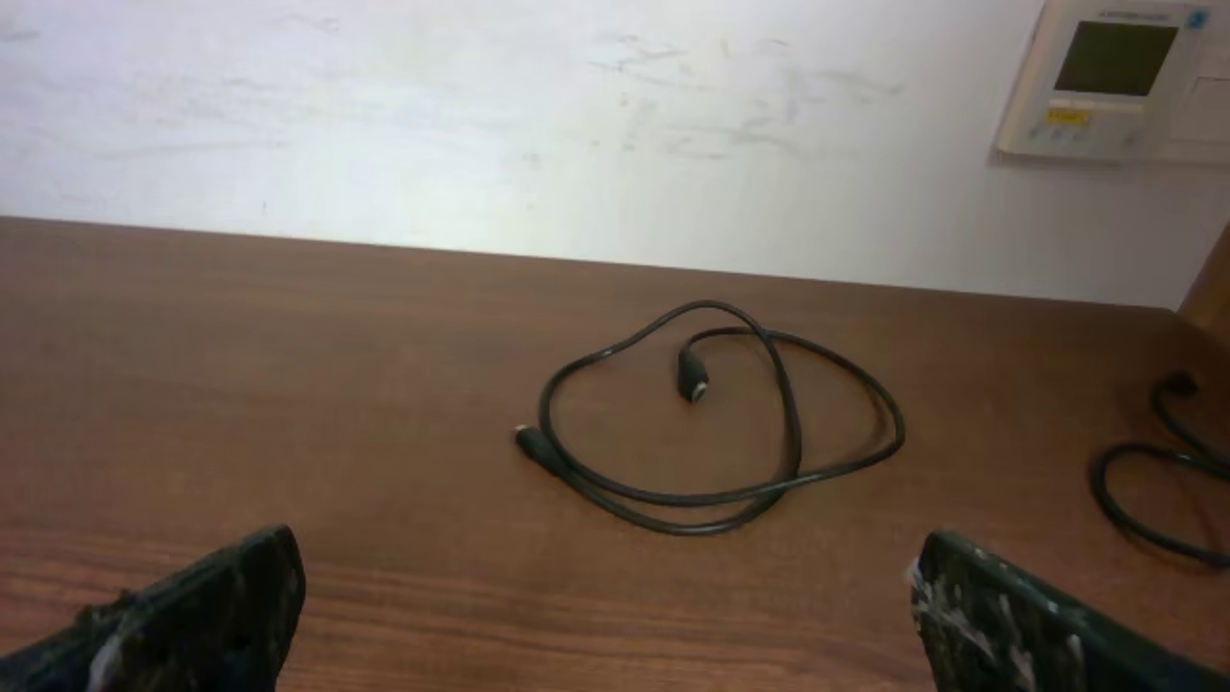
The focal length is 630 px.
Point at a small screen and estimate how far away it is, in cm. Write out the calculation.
Pixel: (1115, 79)
Edges: (1068, 54), (1163, 61)
Apparent size = √((1163 - 1068)² + (61 - 54)²) = 95 px
True size ≈ 8.0 cm
Depth = focal length × true size / apparent size = 630 × 8.0 / 95 = 53.1 cm
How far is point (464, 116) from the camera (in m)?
0.563
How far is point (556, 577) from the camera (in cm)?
29.8
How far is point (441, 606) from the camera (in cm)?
28.0
